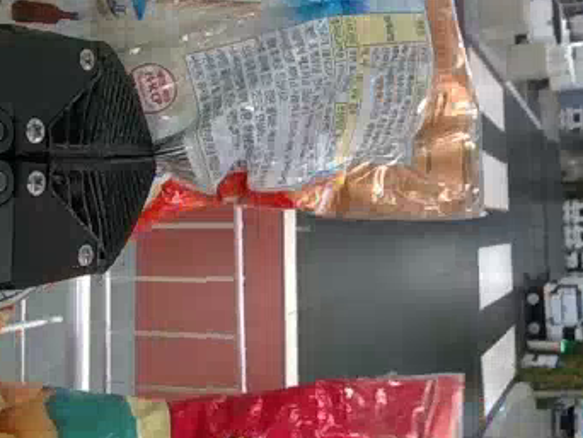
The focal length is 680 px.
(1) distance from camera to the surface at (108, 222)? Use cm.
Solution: The camera is 16.5 cm from the surface at (108, 222).
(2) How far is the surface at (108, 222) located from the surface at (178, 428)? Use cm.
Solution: It's about 13.4 cm.
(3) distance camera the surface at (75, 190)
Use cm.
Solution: Roughly 15.5 cm from the viewpoint.
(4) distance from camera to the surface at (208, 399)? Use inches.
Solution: Roughly 11.1 in from the viewpoint.
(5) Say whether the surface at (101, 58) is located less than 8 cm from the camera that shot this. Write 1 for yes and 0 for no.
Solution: 0
